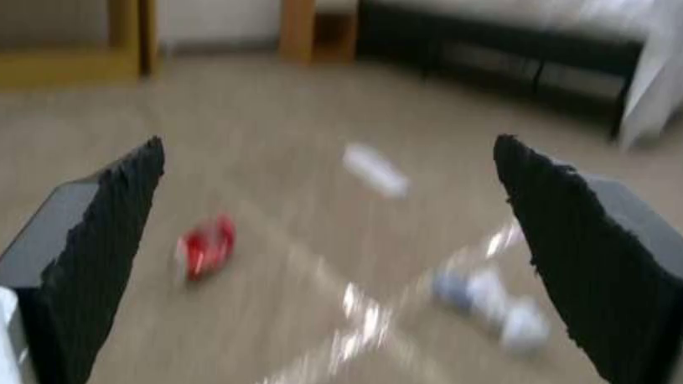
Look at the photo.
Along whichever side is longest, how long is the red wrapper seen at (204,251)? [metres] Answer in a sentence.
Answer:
Taking its longest dimension, the red wrapper seen at (204,251) measures about 0.123 m.
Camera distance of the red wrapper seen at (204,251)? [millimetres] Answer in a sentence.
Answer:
Along the camera's viewing axis, the red wrapper seen at (204,251) is 740 mm out.
